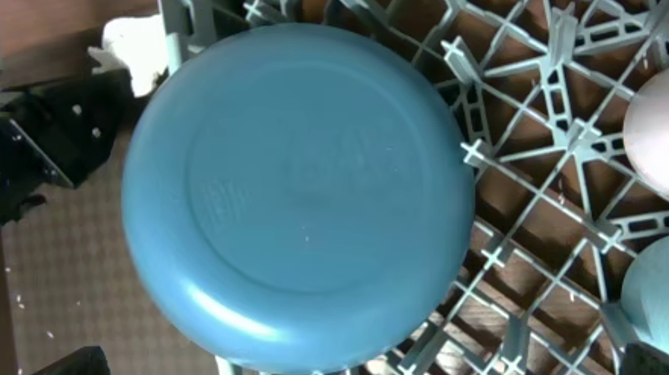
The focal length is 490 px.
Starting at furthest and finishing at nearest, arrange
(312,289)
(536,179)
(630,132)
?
(536,179)
(630,132)
(312,289)

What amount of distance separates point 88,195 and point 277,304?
0.297 m

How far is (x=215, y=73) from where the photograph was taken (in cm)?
25.6

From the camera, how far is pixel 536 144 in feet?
0.990

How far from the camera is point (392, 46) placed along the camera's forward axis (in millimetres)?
339

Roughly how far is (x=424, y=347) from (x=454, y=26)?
0.681ft

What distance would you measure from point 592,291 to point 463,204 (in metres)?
0.112

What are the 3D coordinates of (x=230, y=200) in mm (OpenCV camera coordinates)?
(-50, 7, 246)

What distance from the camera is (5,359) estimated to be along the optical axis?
1.641 feet

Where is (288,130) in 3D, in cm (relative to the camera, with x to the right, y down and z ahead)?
(-2.2, -2.8, 25.0)

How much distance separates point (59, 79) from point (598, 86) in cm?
40.5

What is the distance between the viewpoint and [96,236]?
453 millimetres

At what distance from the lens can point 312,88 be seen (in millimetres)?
253

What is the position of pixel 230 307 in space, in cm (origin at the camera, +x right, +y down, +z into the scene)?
(-4.9, 5.8, 23.7)

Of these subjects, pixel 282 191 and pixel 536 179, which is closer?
pixel 282 191

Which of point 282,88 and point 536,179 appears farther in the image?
point 536,179

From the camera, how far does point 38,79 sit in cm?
48.1

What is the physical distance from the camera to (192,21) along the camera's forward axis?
0.320 m

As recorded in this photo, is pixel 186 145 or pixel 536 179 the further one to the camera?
pixel 536 179

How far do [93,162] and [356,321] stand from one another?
0.798 feet

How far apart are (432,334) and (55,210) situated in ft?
1.212

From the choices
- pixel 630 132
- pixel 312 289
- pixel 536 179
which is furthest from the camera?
pixel 536 179

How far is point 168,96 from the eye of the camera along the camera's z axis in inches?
10.24
